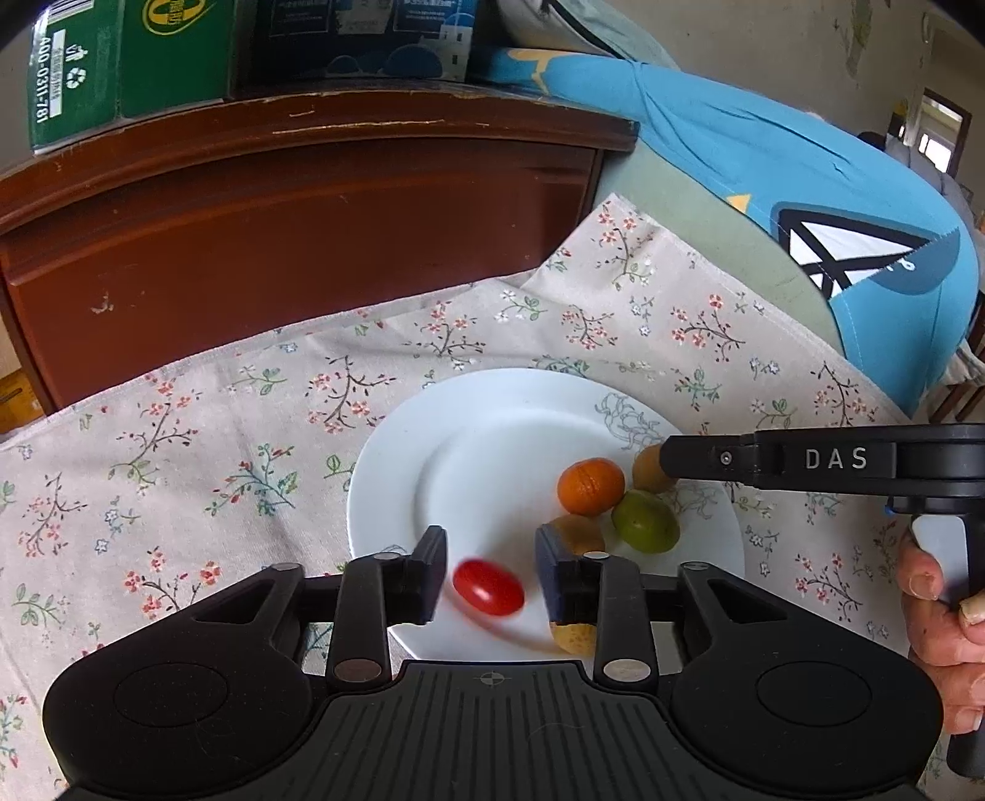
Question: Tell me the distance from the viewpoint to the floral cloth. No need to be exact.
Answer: 0.21 m

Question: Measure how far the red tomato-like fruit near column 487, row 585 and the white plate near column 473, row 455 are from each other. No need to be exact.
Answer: 0.09 m

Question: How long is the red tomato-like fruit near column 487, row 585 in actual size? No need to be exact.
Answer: 0.03 m

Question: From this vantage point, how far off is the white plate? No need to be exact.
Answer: 0.25 m

